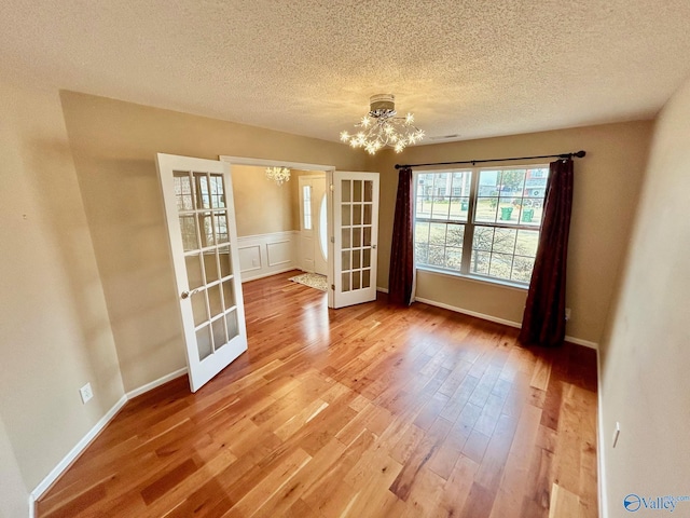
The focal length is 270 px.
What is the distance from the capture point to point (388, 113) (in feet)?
6.05

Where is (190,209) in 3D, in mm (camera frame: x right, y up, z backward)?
(-1231, 390, -2174)

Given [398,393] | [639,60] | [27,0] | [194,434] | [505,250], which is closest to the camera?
[27,0]

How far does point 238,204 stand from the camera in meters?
4.88

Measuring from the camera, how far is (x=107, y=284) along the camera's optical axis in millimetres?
2014

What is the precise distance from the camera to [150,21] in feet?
3.44

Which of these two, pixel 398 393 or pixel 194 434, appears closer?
pixel 194 434

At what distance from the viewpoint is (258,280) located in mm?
5305

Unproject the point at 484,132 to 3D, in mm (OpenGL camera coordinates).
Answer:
(1504, 1364, -2943)

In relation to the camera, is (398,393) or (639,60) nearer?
(639,60)

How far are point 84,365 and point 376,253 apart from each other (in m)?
3.38

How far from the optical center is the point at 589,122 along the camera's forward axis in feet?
8.22

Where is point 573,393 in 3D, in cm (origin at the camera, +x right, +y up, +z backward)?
(192, -113, -230)

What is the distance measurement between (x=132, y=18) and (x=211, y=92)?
0.81 m

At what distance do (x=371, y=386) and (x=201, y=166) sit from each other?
2.32 metres

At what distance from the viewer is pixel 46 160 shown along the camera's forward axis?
165cm

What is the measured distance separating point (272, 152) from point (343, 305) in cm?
225

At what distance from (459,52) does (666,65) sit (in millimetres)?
1075

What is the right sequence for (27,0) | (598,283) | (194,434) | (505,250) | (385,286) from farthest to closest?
(385,286) → (505,250) → (598,283) → (194,434) → (27,0)

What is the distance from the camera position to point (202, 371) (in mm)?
2340

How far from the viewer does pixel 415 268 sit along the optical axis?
405 cm

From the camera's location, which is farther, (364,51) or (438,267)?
(438,267)

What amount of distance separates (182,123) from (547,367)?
155 inches
